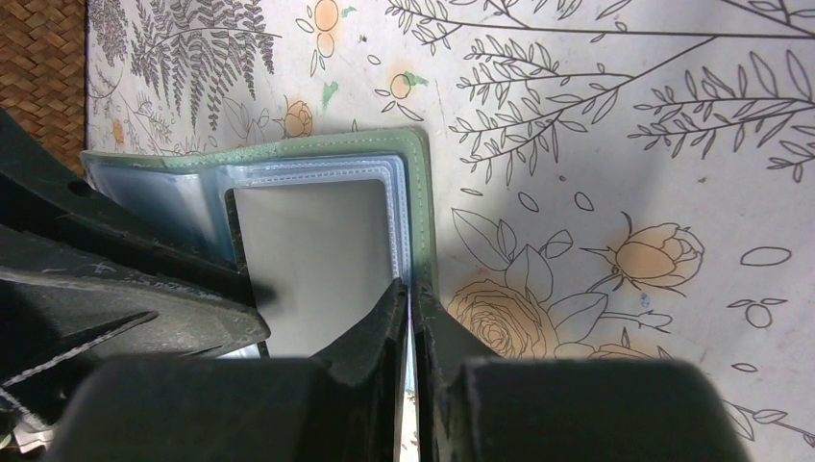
1. Please say if the grey credit card at (315, 235) is on the left or right of the tool. Use a full sentence.
Horizontally, the grey credit card at (315, 235) is offset from the gripper to the left.
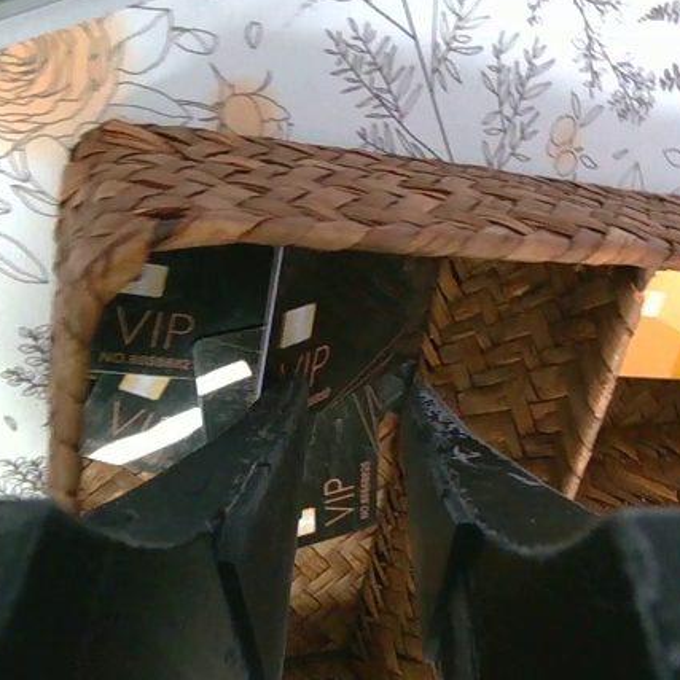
2. Please say if the brown divided wicker tray at (553, 246) is on the left or right of the tool. Use a full sentence.
Horizontally, the brown divided wicker tray at (553, 246) is offset from the gripper to the right.
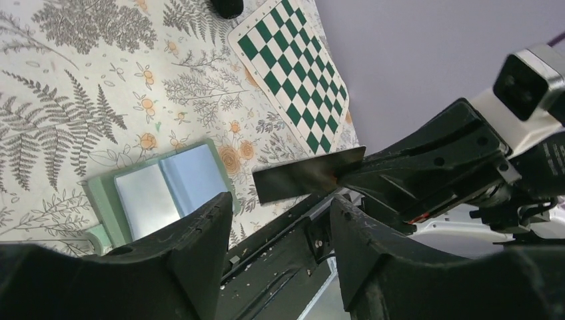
3. Please say if the green cover at (100, 190) is on the left or right of the tool. Use a full sentence.
Horizontally, the green cover at (100, 190) is offset from the gripper to the left.
